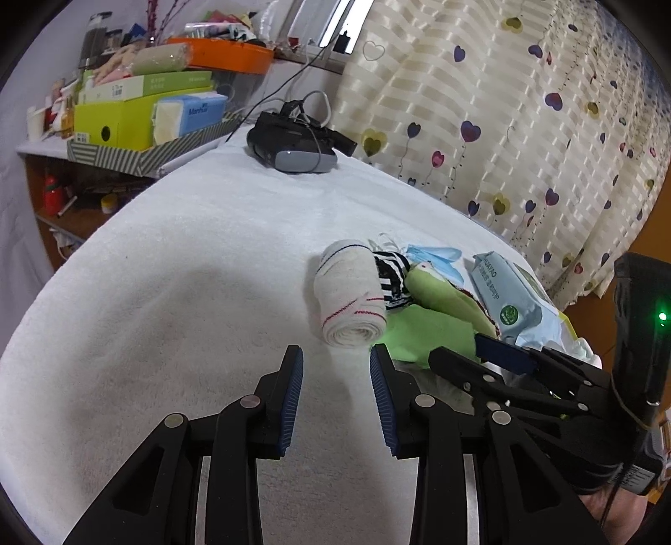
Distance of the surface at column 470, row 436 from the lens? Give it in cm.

6.2 centimetres

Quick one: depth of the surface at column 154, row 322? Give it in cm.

13.7 centimetres

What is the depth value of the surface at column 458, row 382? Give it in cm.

13.1 centimetres

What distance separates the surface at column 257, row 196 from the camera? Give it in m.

0.281 metres

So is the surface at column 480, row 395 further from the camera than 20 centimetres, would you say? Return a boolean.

False

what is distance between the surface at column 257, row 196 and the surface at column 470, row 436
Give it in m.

0.296 metres

